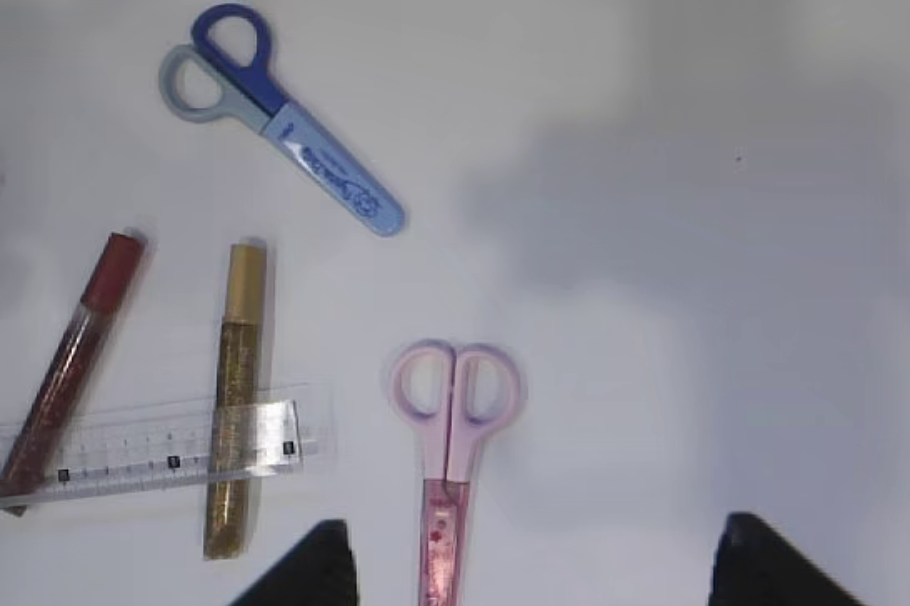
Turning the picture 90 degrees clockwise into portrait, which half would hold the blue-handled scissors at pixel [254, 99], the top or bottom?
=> Top.
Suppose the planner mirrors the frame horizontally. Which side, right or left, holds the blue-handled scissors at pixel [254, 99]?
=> Right.
